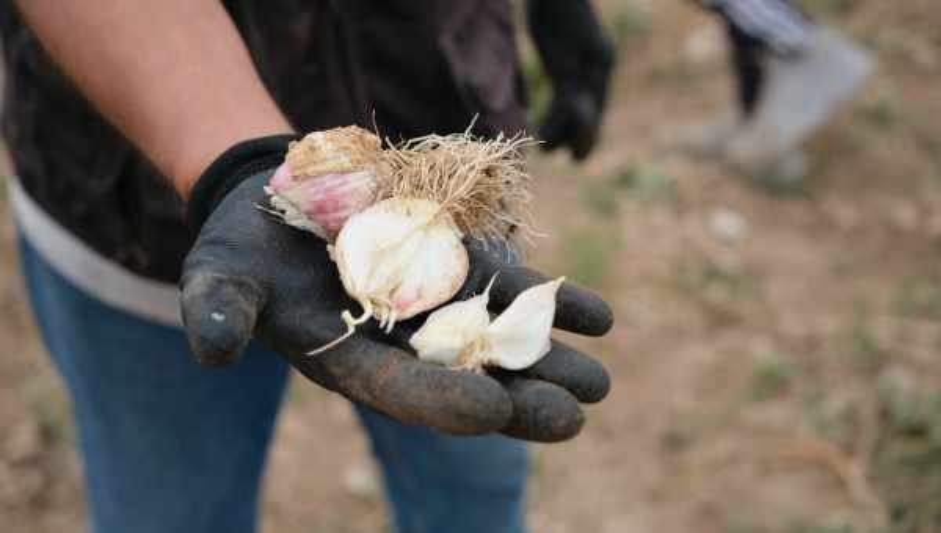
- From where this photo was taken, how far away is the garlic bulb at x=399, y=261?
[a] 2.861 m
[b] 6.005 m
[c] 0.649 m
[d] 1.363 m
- [c]
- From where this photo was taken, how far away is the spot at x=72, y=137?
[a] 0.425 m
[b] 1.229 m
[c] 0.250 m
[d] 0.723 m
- [d]
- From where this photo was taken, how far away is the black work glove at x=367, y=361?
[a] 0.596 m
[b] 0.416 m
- [a]
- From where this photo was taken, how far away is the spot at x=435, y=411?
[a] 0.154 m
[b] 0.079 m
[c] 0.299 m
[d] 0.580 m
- [d]
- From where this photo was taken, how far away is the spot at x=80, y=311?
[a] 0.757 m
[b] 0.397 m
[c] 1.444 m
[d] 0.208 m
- [a]
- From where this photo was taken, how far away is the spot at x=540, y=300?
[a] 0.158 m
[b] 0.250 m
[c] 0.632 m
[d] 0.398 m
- [c]
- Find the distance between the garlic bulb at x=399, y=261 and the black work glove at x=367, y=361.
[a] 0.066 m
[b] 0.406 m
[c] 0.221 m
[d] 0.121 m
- [a]
